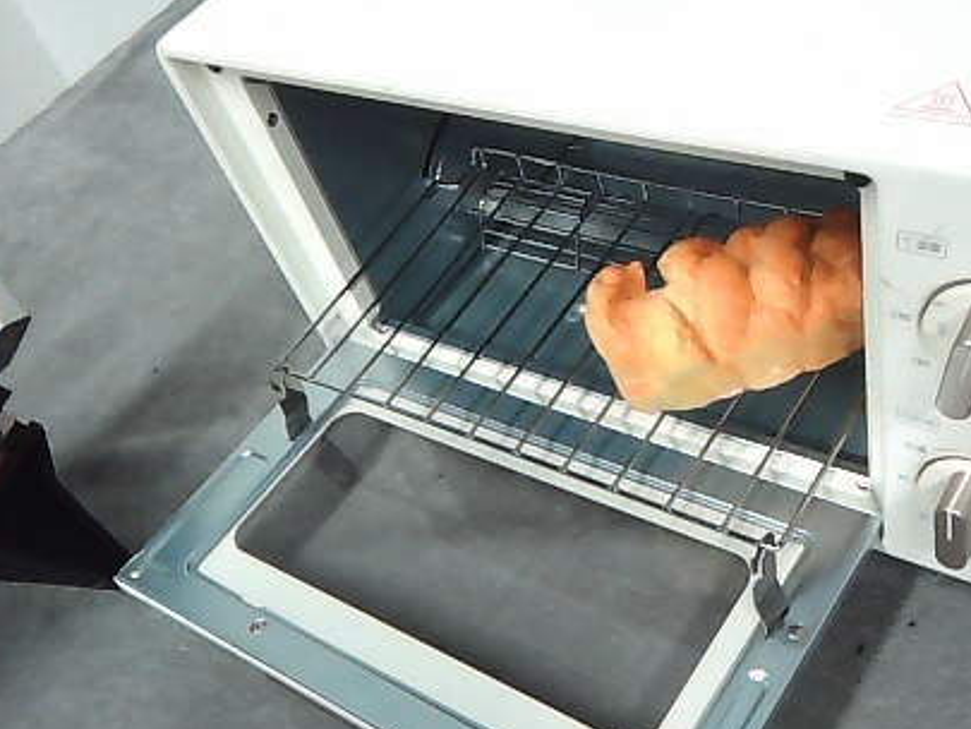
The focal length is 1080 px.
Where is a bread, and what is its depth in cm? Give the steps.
Location: (732, 312)
Edge pixels: (713, 238), (754, 391)
Size in the image = √((754 - 713)² + (391 - 238)²) = 158 px
True size ≈ 5.8 cm
Depth = focal length · true size / size in the image = 1080 · 5.8 / 158 = 39.6 cm
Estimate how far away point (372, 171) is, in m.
0.504
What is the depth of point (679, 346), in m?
0.390
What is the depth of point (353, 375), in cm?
56.0
